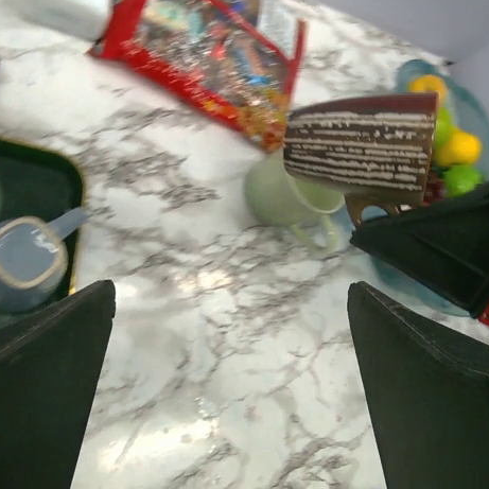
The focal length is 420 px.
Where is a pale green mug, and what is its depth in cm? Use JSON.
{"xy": [283, 202], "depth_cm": 43.9}
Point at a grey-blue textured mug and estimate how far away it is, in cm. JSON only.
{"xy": [19, 256], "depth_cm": 26.5}
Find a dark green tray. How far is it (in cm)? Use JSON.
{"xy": [40, 181], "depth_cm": 36.4}
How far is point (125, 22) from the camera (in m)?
0.409
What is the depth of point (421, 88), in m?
0.605
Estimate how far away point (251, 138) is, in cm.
49.7
